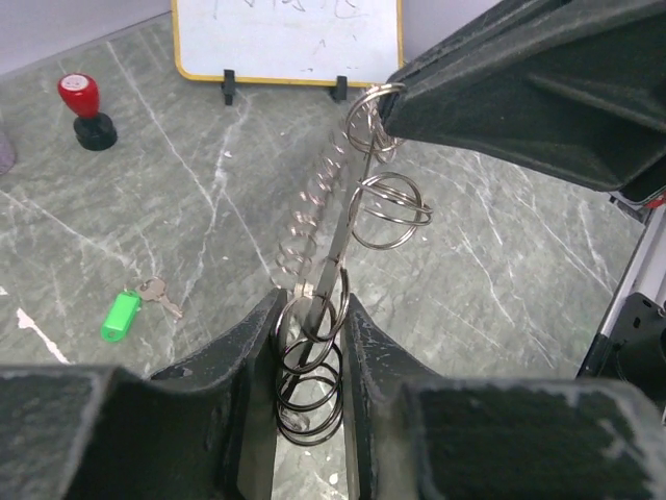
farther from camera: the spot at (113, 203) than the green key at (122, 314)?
Yes
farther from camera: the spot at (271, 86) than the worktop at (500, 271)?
Yes
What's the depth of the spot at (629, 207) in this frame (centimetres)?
56.8
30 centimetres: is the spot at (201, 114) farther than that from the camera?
Yes
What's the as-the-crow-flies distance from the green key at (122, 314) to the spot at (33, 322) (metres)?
0.073
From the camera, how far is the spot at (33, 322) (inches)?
13.8
